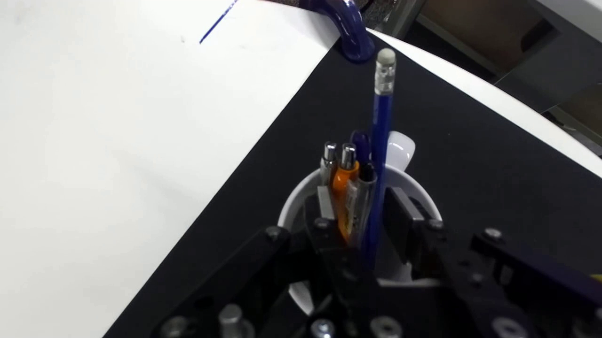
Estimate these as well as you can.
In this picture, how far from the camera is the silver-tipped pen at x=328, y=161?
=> 0.162 m, roughly.
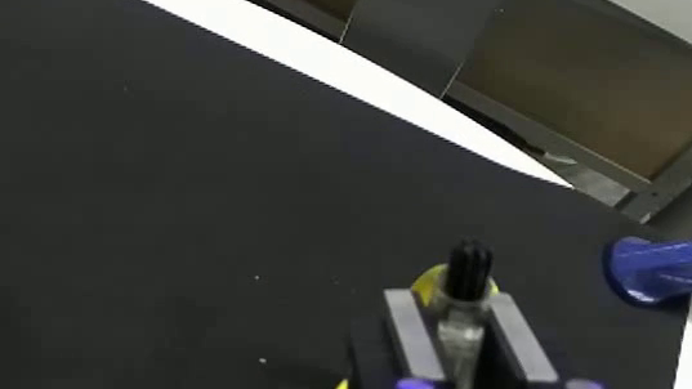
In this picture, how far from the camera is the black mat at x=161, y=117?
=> 0.339 m, roughly.
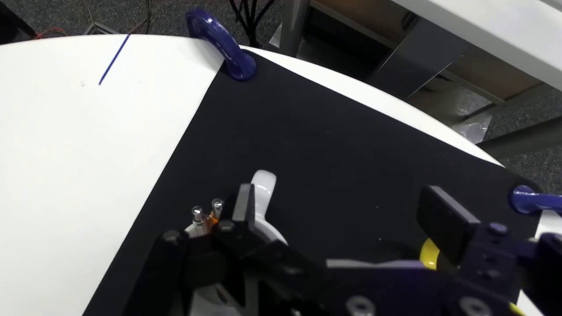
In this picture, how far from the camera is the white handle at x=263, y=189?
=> 0.218 m, roughly.
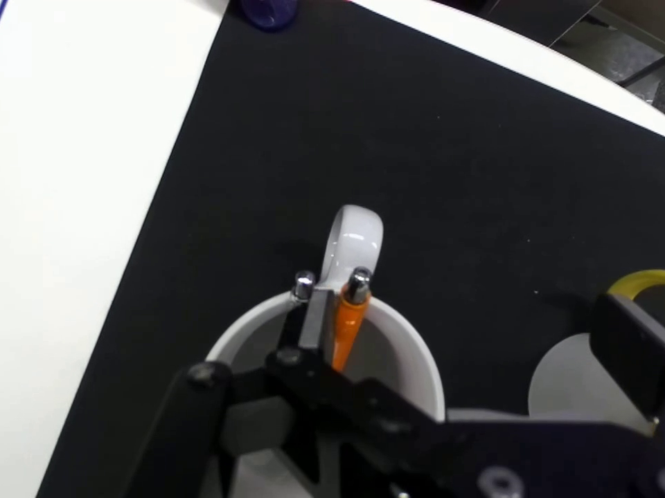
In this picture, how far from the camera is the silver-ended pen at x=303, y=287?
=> 0.157 m, roughly.
